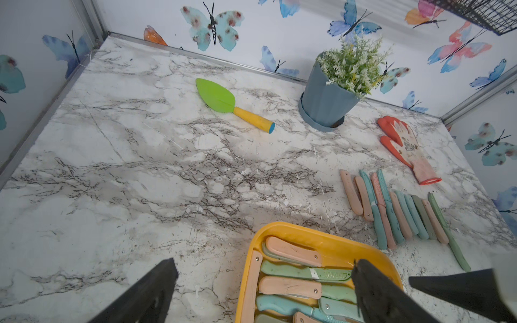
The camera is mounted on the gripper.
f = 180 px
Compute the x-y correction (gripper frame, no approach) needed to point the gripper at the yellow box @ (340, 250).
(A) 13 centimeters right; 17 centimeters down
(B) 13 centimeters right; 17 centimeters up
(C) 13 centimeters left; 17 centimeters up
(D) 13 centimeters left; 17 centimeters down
(A) 13 centimeters right; 17 centimeters down
